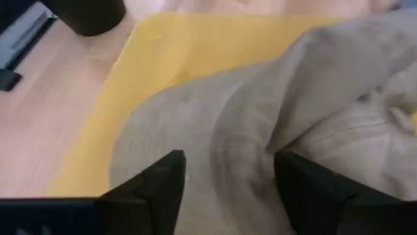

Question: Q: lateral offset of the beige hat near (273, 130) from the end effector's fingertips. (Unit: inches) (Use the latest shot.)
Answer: 0.7 inches right

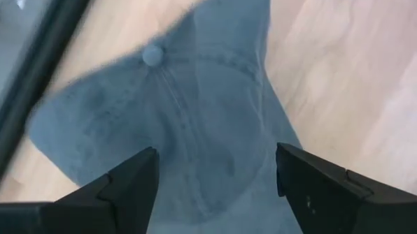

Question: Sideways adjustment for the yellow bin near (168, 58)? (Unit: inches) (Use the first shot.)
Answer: 2.0 inches left

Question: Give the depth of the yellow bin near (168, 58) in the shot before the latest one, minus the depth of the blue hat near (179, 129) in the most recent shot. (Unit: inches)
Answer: 2.3 inches

